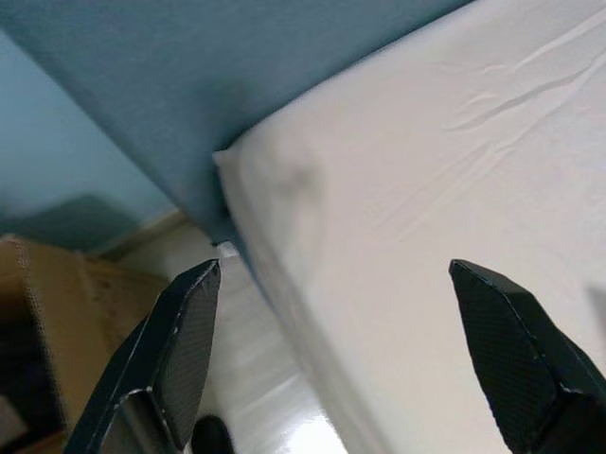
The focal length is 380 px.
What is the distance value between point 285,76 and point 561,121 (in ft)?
1.02

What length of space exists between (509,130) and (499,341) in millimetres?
410

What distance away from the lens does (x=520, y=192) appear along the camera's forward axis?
400 millimetres

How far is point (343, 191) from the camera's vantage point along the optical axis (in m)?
0.39

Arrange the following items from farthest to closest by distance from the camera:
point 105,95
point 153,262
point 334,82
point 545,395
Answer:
point 153,262
point 334,82
point 105,95
point 545,395

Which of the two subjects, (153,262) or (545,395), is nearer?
(545,395)

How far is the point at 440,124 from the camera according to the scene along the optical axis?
1.398ft

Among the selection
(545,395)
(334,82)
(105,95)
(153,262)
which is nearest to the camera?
(545,395)

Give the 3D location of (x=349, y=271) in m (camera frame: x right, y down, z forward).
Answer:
(0.044, 0.047, 0.362)

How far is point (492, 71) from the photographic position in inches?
17.75

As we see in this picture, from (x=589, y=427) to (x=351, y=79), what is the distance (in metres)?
0.42

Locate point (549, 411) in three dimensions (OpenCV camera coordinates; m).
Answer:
(0.045, 0.035, 0.070)

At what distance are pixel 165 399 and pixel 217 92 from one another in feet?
1.08

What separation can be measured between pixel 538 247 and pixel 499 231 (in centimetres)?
3.8

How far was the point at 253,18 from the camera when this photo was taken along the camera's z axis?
304 millimetres

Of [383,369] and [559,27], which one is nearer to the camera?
[383,369]

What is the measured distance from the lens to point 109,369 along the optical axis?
0.234 feet

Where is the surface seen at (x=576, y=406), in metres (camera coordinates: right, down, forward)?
(0.047, 0.032, 0.067)

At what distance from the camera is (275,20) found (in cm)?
32.1

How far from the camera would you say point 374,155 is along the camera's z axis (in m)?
0.41

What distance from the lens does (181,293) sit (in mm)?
87

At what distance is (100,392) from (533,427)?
0.08 m

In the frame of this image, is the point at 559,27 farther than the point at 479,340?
Yes
